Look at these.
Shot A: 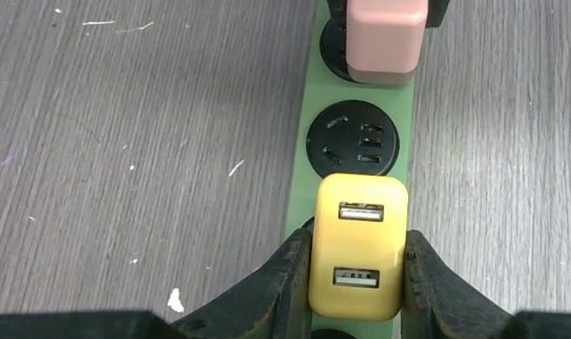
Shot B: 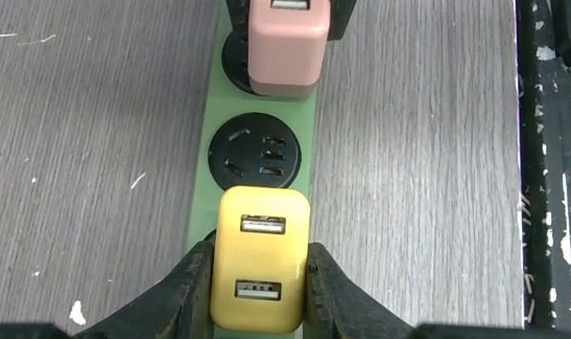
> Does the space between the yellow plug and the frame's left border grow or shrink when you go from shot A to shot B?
shrink
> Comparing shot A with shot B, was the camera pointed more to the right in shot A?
no
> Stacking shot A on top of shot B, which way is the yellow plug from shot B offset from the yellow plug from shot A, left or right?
left
